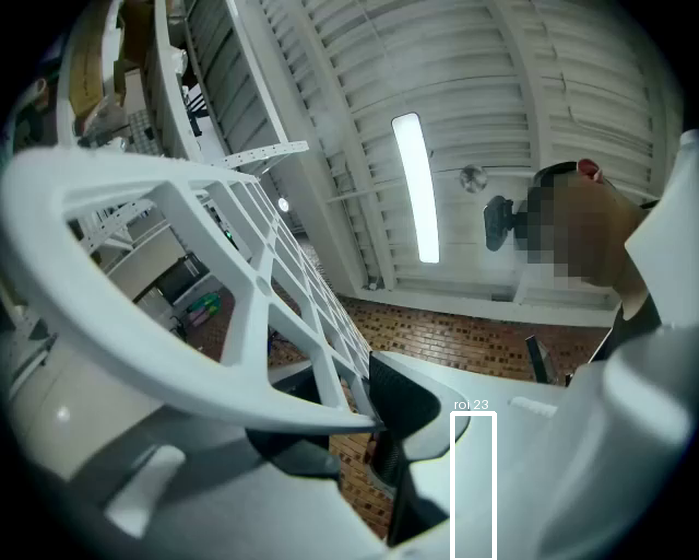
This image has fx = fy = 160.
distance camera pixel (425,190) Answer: 3.4 ft from the camera.
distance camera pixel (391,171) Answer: 4.7 ft.
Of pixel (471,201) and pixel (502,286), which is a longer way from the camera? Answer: I'd go with pixel (502,286).
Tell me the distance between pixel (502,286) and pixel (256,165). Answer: Straight line: 8.4 ft.
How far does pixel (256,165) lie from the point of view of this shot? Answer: I'd estimate 2.7 ft.
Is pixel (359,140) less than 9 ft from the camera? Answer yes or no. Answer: Yes
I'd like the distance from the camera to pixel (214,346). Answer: 7.6 ft from the camera.
